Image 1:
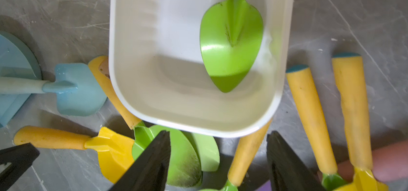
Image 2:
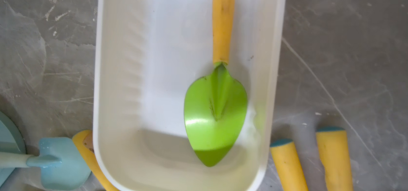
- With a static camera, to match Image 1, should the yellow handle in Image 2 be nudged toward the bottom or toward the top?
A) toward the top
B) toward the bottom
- A) toward the top
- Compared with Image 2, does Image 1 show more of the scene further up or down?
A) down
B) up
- A) down
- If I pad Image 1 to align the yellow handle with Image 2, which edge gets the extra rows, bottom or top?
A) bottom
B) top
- B) top
